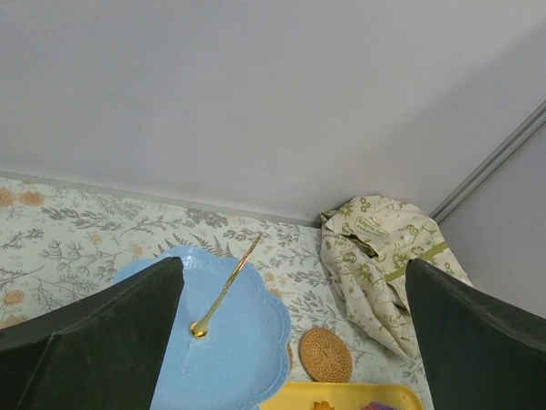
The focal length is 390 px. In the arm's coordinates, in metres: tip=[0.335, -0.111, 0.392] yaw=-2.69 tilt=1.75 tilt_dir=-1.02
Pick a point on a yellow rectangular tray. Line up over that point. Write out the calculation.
Yellow rectangular tray: at (286, 408)
Going straight down, the gripper lands: below the image
Error right in the image ≈ 0.192 m
Error up in the image ≈ 0.148 m
Image right, in the arm's axes = (cos(yaw), sin(yaw)) = (cos(-2.69), sin(-2.69)) = (-0.900, -0.436)
Image up, in the arm's axes = (-sin(yaw), cos(yaw)) = (0.436, -0.900)
Move = error right × image right + error up × image up = 0.192 × (-0.900, -0.436) + 0.148 × (0.436, -0.900) = (-0.108, -0.217) m
Goal = tip + move = (0.335, -0.111) + (-0.108, -0.217) = (0.227, -0.328) m
Length of the move = √((-0.108)² + (-0.217)²) = 0.242 m
Lined up to begin with (within 0.02 m)? 0.242 ≥ 0.02, so no
